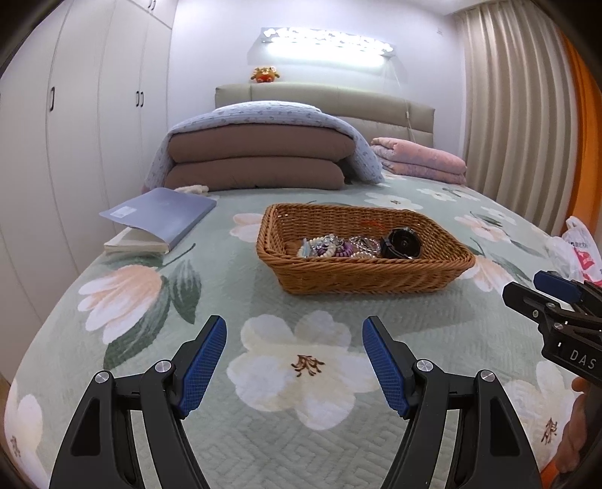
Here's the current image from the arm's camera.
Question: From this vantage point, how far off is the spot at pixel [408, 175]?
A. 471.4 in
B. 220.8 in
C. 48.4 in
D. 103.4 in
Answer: C

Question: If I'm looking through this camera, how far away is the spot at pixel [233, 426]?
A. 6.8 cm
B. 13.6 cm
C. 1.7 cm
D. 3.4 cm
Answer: B

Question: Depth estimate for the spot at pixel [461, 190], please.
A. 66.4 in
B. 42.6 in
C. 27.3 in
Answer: B

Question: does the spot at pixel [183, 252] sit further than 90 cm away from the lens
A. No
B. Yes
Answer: A

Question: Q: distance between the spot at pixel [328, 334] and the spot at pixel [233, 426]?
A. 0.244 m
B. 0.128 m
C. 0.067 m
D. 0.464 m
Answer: B

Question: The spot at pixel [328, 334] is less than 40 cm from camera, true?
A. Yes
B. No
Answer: A

